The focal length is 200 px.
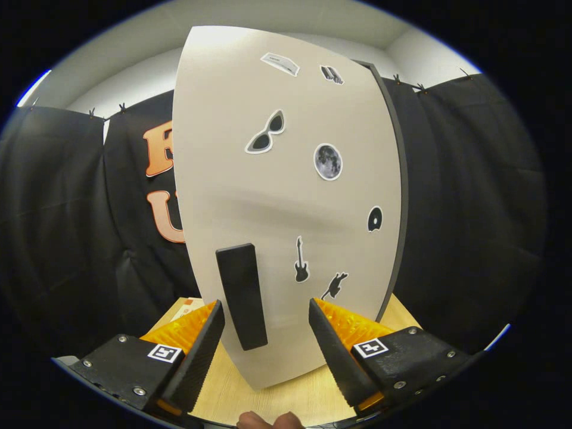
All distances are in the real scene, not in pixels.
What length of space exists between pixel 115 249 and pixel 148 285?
0.32 metres

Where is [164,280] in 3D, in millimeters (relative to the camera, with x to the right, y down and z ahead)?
(-715, 452, 932)

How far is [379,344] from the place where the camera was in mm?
67

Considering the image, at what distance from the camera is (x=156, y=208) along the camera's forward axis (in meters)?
0.84

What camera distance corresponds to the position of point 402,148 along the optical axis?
30.5cm

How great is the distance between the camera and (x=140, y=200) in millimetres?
828

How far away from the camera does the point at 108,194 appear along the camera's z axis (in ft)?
2.51

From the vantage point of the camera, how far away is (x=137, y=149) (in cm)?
77.8

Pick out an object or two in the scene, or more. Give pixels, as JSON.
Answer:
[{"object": "dark upright handle", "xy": [242, 296]}, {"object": "shoe cabinet door", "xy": [289, 196]}, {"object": "wooden table", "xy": [289, 399]}]

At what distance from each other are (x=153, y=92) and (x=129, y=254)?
3.756ft

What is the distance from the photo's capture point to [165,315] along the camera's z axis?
678 millimetres

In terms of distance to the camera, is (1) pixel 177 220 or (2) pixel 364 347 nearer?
(2) pixel 364 347

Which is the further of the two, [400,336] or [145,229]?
[145,229]

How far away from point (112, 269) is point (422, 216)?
5.710 feet

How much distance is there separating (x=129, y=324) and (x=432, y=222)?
187.7cm

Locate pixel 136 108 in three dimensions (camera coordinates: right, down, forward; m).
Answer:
(-0.865, -0.765, 0.738)

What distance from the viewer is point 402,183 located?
312 millimetres
